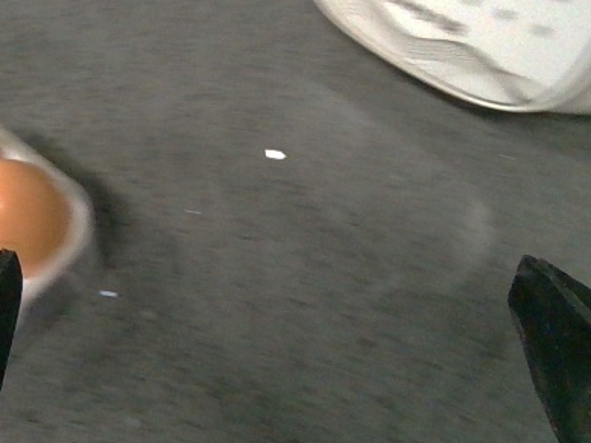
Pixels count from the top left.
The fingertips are 5.5 inches off the table.
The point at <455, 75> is 1.3 inches above the table.
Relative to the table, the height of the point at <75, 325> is 0.0 inches.
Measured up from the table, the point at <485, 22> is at 2.5 inches.
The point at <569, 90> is 1.9 inches above the table.
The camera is 9.1 inches above the table.
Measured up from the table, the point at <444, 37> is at 1.9 inches.
